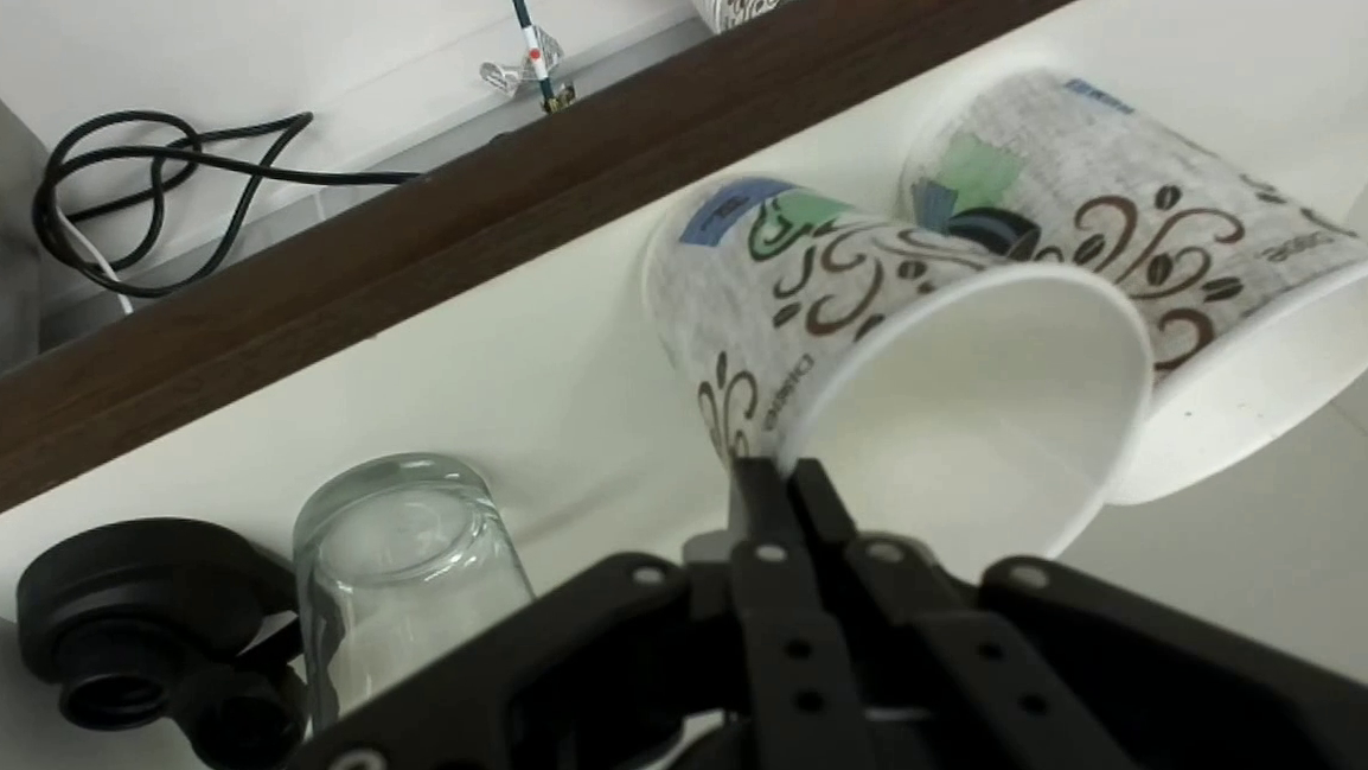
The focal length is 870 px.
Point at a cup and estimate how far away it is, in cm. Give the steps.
Position in the image: (1049, 176)
Endpoints: (1030, 73), (1282, 433)
Apparent size = √((1282 − 1030)² + (433 − 73)²) = 439 px
Physical size ≈ 12.6 cm
Depth = focal length × physical size / apparent size = 870 × 12.6 / 439 = 25.0 cm
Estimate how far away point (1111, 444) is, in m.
0.197
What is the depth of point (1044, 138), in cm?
24.0
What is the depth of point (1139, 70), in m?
0.283
